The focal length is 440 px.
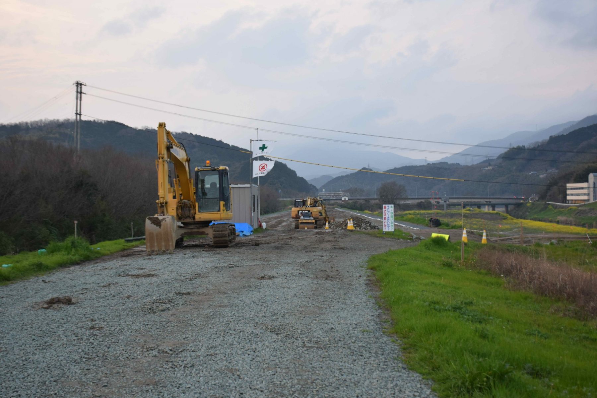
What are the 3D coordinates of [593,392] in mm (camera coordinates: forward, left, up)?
(4238, -2847, -1862)

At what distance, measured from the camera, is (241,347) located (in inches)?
212

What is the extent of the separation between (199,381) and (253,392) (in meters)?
0.61

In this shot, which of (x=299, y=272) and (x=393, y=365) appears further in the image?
(x=299, y=272)

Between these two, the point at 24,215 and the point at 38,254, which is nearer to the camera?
the point at 38,254

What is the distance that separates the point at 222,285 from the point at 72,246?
881cm

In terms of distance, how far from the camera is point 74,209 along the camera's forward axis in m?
28.0

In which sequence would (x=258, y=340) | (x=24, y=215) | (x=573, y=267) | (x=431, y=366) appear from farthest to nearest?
(x=24, y=215)
(x=573, y=267)
(x=258, y=340)
(x=431, y=366)

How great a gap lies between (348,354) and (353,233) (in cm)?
2347

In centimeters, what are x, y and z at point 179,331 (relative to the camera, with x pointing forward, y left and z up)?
(616, 167, -185)

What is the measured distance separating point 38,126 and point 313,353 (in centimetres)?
6620

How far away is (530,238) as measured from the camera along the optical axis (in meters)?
30.5

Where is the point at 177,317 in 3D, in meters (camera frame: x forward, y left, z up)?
(6.99, 1.93, -1.88)

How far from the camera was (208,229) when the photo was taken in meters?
18.3

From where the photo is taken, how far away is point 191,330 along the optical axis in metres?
6.20

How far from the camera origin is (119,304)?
7.88 m

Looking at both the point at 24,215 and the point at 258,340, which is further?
the point at 24,215

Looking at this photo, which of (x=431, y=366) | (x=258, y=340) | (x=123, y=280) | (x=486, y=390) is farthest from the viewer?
(x=123, y=280)

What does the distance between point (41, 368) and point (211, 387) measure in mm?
1984

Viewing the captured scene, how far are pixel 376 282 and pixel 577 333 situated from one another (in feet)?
14.1

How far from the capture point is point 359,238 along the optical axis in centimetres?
2516

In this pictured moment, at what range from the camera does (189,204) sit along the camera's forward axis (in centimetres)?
1845

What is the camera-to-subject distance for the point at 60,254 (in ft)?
48.3
